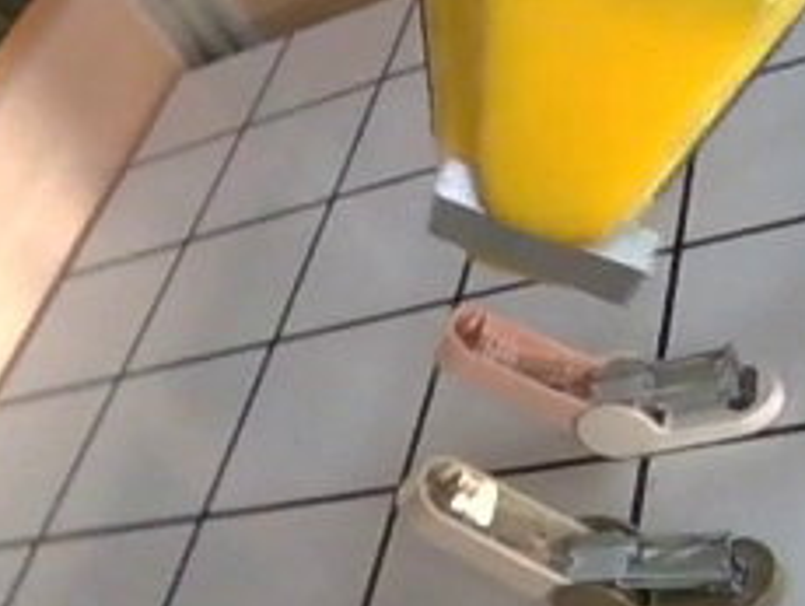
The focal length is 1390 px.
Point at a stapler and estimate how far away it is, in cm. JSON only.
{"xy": [610, 397], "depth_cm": 46.2}
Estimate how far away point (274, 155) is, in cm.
78.5
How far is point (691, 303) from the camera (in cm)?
51.1
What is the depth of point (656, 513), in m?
0.447
